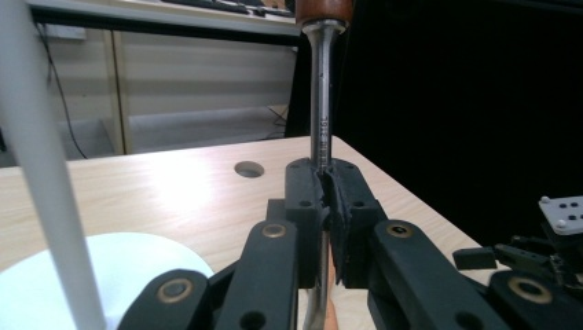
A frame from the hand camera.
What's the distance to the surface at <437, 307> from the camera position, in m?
0.050 metres

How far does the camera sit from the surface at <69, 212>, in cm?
16.9 centimetres

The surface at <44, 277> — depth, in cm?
26.0 centimetres

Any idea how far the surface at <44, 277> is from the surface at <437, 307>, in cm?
33.0 centimetres

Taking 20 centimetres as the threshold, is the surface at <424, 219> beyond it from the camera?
Yes

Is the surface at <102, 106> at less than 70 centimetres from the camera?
No

